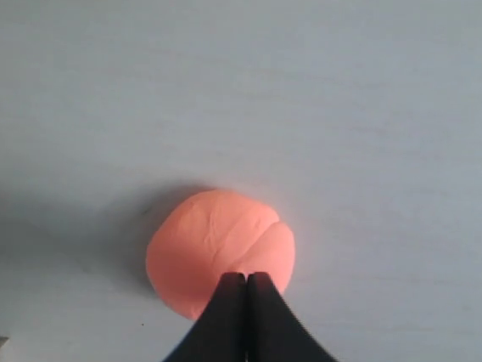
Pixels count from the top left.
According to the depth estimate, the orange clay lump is 5 inches from the camera.
